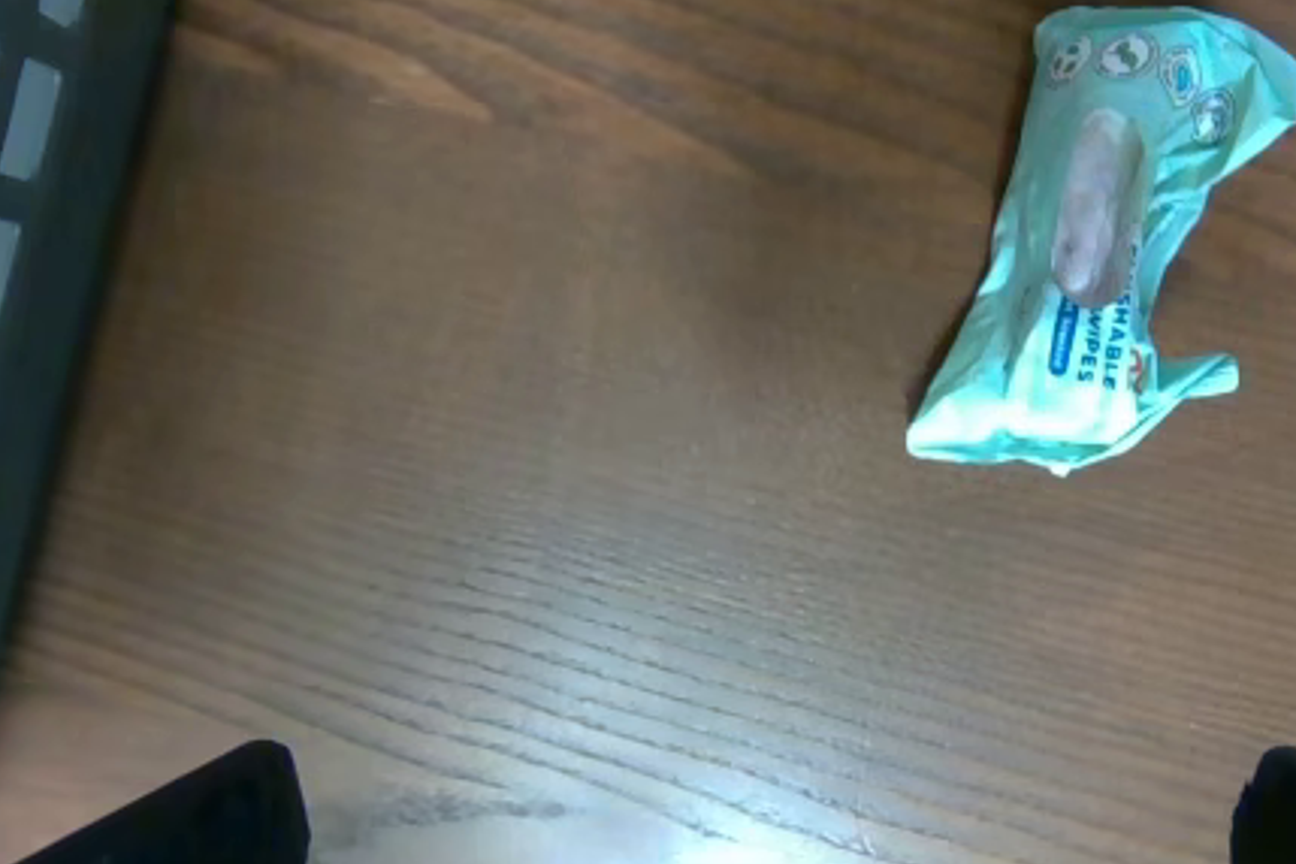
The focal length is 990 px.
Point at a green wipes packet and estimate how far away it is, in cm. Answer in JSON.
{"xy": [1167, 92], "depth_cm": 22.3}
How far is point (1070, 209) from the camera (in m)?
0.23
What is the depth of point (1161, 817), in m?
0.27
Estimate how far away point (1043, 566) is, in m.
0.27
